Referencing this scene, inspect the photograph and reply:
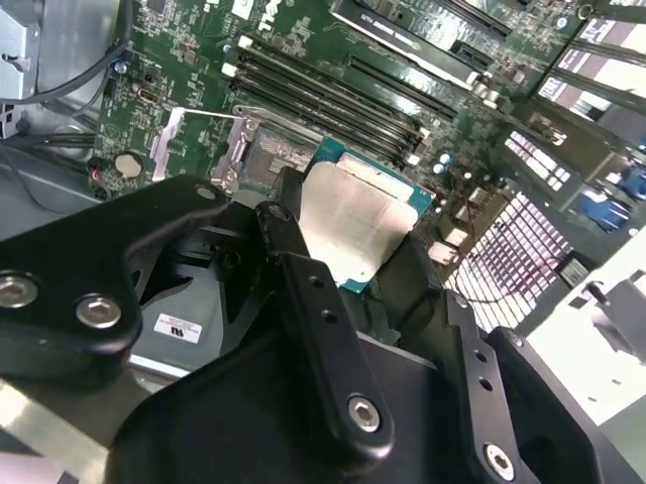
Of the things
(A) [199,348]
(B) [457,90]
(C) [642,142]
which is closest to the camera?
(C) [642,142]

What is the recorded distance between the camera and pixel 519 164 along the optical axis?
0.907 feet

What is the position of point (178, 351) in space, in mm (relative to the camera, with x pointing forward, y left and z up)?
(259, 93, -73)

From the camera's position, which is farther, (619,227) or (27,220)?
(27,220)

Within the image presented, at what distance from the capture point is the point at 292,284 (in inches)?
3.34

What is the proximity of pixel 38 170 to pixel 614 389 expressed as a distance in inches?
27.23

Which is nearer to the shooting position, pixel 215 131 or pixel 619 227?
pixel 619 227

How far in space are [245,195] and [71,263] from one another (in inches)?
10.79

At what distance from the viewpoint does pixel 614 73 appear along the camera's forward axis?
29.0 centimetres

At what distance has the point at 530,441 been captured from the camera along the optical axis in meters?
0.096

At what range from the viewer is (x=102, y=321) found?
6.2 centimetres

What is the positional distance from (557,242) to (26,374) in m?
0.266

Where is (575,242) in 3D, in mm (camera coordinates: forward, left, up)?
(230, -148, -2)

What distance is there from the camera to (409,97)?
0.972ft

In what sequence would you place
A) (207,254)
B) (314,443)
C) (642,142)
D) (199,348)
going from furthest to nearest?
(199,348), (642,142), (207,254), (314,443)

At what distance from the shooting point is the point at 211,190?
0.111 meters

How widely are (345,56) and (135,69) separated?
0.498ft

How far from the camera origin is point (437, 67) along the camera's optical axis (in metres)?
0.220

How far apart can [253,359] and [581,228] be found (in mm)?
228

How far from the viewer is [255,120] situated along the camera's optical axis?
30.2 cm

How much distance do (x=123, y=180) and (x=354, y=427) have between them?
1.089 ft

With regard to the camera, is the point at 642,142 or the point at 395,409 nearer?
the point at 395,409

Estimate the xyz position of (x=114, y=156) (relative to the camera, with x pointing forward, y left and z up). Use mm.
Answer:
(321, 167, 67)
